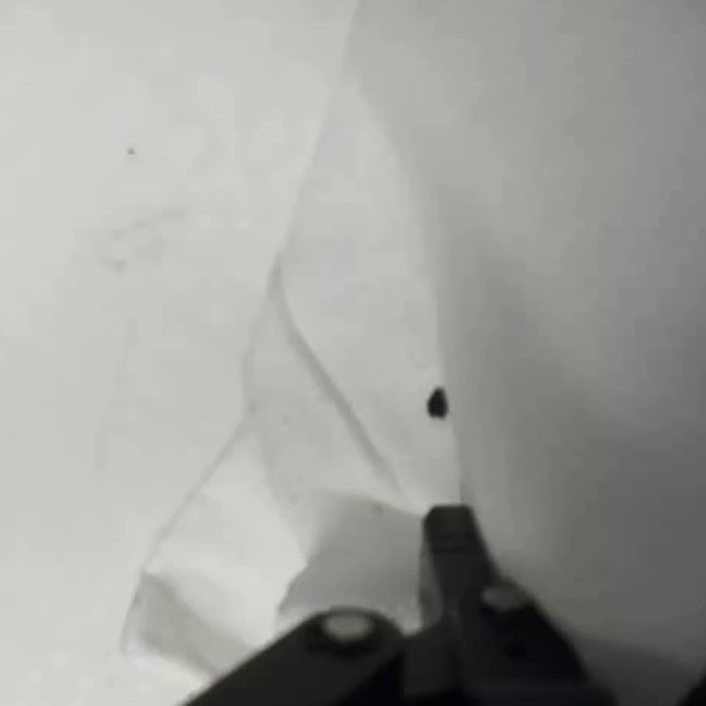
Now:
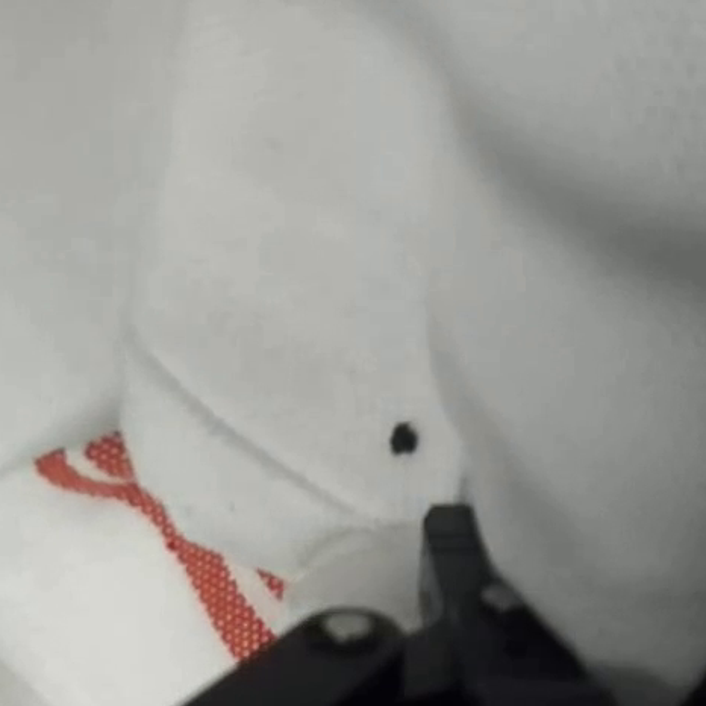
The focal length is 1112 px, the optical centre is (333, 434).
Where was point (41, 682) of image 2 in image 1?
hidden
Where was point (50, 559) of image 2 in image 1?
hidden
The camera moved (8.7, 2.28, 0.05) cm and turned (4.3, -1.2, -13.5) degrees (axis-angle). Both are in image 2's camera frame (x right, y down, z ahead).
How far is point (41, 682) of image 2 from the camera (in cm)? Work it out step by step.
Same point in image 1: hidden, so can't triangulate
Estimated depth ≈ 23.1 cm
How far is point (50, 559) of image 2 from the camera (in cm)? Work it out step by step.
Same point in image 1: hidden, so can't triangulate
Estimated depth ≈ 22.4 cm
